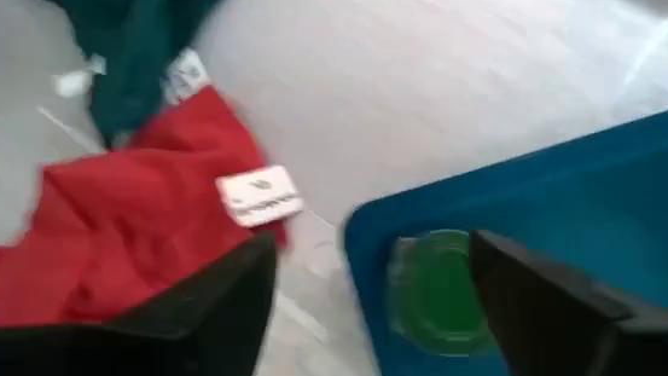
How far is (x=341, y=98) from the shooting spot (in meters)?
0.282

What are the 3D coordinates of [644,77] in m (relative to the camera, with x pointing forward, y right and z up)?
(0.250, 0.204, 0.072)

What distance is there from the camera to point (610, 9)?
26.2 cm

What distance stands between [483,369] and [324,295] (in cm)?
10.6

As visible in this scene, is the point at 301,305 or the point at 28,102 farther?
the point at 28,102

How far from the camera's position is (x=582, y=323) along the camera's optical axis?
64 mm

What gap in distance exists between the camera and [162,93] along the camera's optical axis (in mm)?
297

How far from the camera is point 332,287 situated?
0.259m

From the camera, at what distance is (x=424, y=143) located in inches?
10.49

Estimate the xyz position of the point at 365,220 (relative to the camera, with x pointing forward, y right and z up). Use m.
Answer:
(0.200, 0.016, -0.017)

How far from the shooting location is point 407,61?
0.916 ft

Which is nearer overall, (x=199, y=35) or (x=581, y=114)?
(x=581, y=114)

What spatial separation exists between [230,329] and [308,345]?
196mm

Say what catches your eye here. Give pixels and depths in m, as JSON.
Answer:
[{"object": "blue tray", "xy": [623, 189], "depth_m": 0.241}, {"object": "green-lidded jar", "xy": [437, 291], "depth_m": 0.145}]

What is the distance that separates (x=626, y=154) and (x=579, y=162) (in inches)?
1.41

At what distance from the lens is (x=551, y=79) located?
0.260 m

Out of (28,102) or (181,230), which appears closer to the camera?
(181,230)

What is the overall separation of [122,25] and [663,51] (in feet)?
1.231
